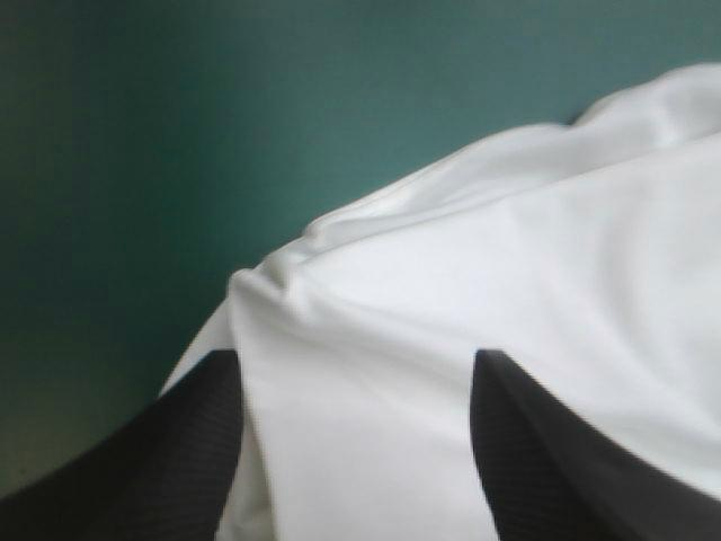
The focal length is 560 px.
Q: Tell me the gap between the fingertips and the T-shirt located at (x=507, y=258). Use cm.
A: 13.2
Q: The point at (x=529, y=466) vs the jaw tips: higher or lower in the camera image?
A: lower
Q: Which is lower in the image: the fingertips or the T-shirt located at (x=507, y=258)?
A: the fingertips
